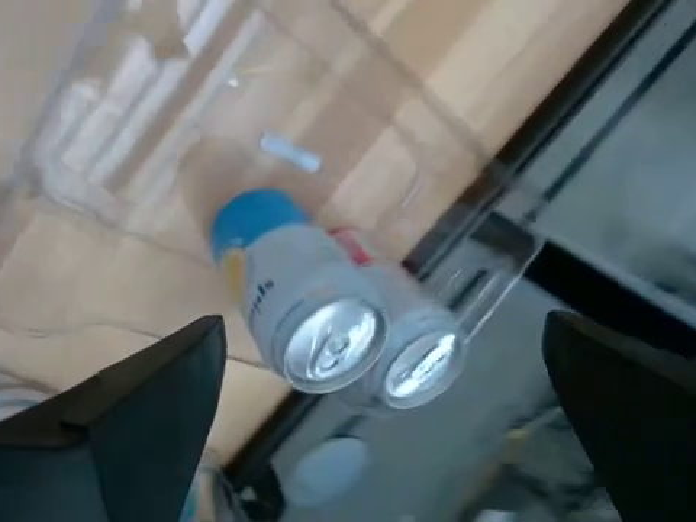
1. How much is the distance from the can @ (382, 399) to the spot at (44, 55)?
a. 439 mm
b. 812 mm
c. 237 mm
c.
2. Which is farther away in this picture, the can @ (382, 399) or the spot at (445, 148)?
a. the can @ (382, 399)
b. the spot at (445, 148)
b.
3. is the spot at (589, 23) further away than 600 mm from cam
a. No
b. Yes
a.
4. What depth does the camera see the spot at (486, 222) at?
a. 47 mm
b. 401 mm
c. 196 mm
d. 96 mm
b.
5. Has the spot at (241, 81) got more than 200 mm of space between it and the camera?
a. No
b. Yes
b.
6. What's the depth of the spot at (415, 390) in this frame?
a. 161 mm
b. 618 mm
c. 395 mm
d. 252 mm
d.
7. what depth is the spot at (39, 110) at
a. 120 mm
b. 223 mm
b.
